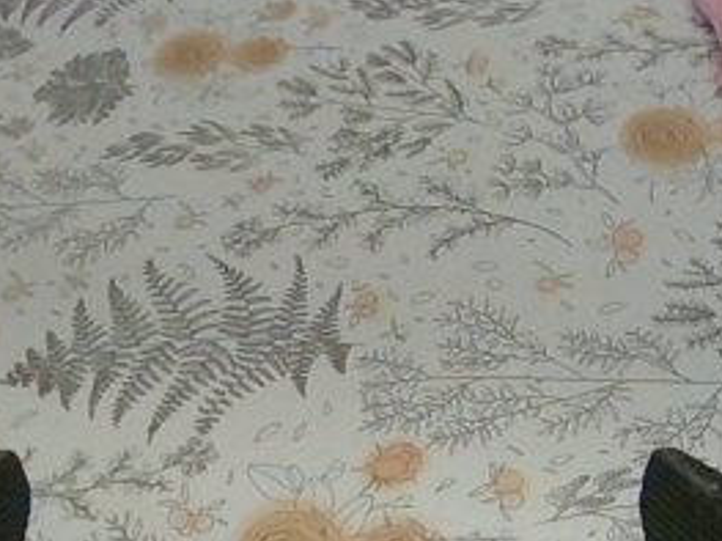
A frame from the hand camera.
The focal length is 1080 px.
In this picture, how far from the camera is pixel (x=322, y=42), in meters? Use a full sentence. Answer: Pixel (x=322, y=42) appears at a camera distance of 0.595 m.
Pixel (x=281, y=124) is how far from the camera, in meters? Use a full sentence. Answer: The z-distance from the camera to pixel (x=281, y=124) is 0.557 m.
how far away is pixel (x=641, y=229) from the camera in this shot
Report lengths in meters. Use a full sentence. Answer: Pixel (x=641, y=229) is at a depth of 0.477 m.
